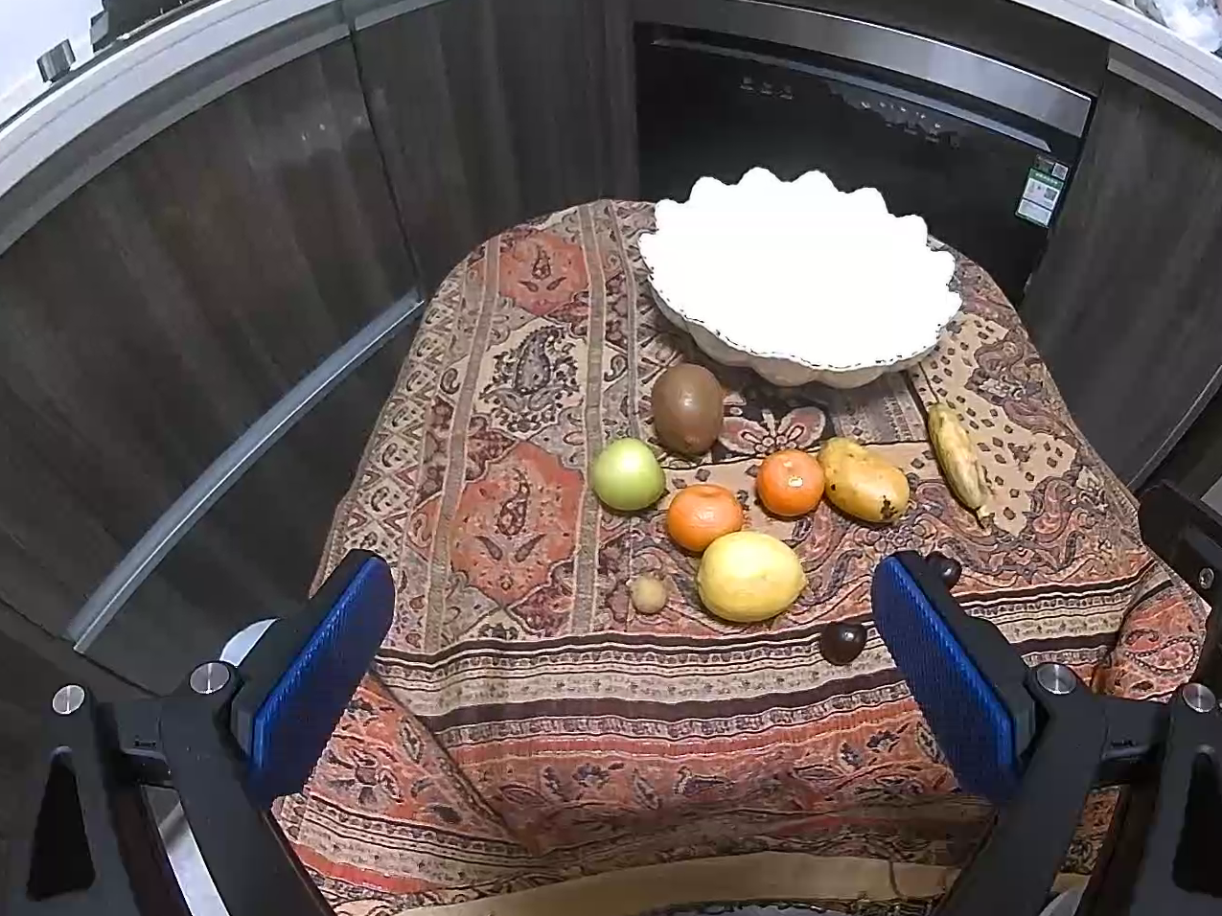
**From the camera's viewpoint, should the mango be moved left or right to close the sideways gap to the green apple?**
left

**If the goal is to get the mango nearer the photo's vertical midline, should I tap its right or left side?**
right

**Going from the bottom of the image toward the top, which do you get to later: the kiwi or the lemon?**
the kiwi

